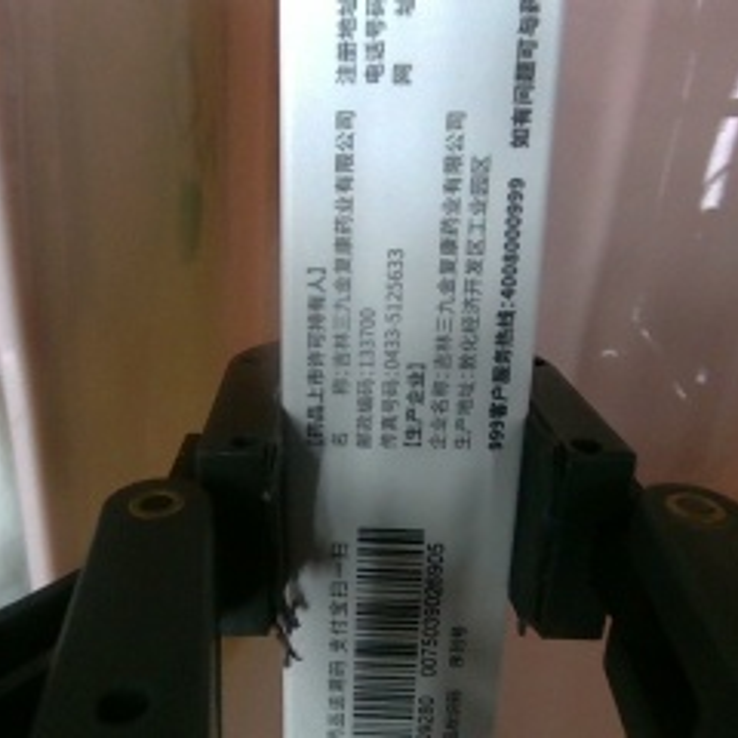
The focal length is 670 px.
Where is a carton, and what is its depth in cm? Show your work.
Position in the image: (407, 278)
Opposite edges: (281, 367), (533, 369)
Apparent size = sqrt((533 - 281)^2 + (369 - 367)^2) = 252 px
Actual size ≈ 3.1 cm
Depth = focal length * actual size / apparent size = 670 * 3.1 / 252 = 8.2 cm
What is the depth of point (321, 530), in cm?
8.8
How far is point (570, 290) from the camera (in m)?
0.193
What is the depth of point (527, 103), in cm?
7.3
